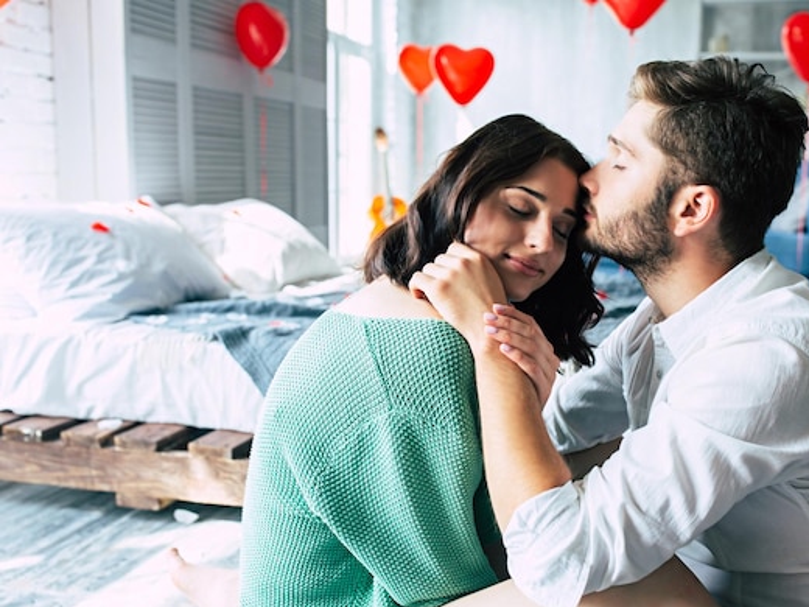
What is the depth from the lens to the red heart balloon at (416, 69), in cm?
580.9
